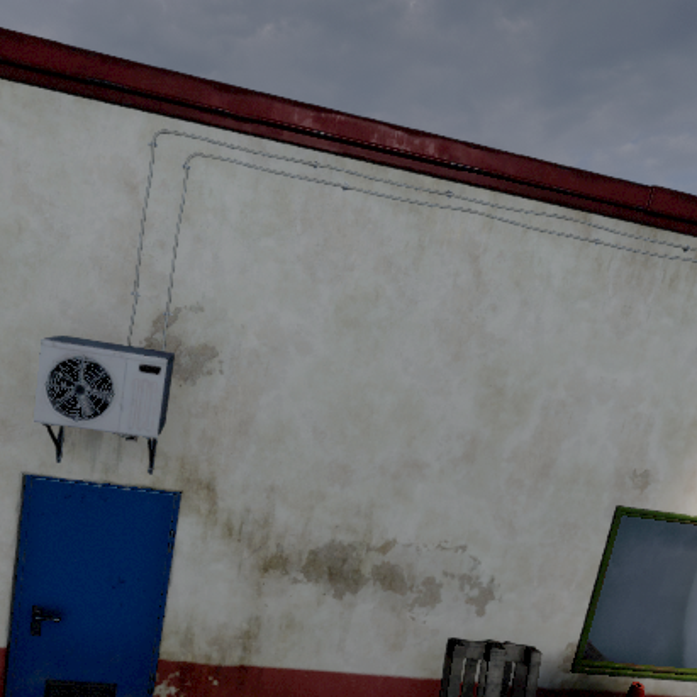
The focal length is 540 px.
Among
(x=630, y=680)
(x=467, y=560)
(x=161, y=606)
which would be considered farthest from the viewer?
(x=630, y=680)

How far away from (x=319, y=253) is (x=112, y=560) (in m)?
2.83

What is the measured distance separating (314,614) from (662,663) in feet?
11.1

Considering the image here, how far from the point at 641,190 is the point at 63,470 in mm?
4779

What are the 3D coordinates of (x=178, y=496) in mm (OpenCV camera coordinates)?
(-1316, 1148, 4044)

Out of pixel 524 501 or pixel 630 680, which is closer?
pixel 524 501

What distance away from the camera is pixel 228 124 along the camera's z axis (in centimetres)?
378

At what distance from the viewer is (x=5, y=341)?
3.67 m

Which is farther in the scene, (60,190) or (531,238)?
(531,238)

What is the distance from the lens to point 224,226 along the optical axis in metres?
3.88

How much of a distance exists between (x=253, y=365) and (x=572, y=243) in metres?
2.61

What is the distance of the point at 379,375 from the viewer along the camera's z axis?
417 cm

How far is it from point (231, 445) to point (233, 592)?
1213 mm

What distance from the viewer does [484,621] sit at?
14.9 ft

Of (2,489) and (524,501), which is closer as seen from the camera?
(2,489)

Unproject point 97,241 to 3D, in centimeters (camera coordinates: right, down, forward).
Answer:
(-173, -72, 373)

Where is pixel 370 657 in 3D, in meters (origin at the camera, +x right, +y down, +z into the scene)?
(0.19, 2.62, 4.37)

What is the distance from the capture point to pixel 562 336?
4.42 m

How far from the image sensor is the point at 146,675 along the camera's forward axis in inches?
162

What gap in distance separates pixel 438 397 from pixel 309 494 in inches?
49.7

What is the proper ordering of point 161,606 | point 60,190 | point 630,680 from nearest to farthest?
point 60,190 → point 161,606 → point 630,680

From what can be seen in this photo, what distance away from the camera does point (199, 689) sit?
13.5 feet

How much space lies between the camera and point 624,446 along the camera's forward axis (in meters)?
4.62
